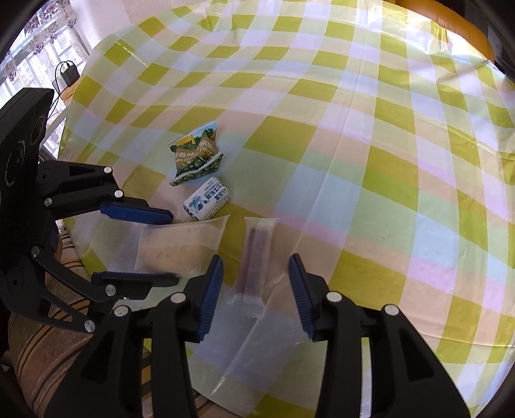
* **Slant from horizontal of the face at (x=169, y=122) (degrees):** 0
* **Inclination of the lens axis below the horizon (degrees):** 61
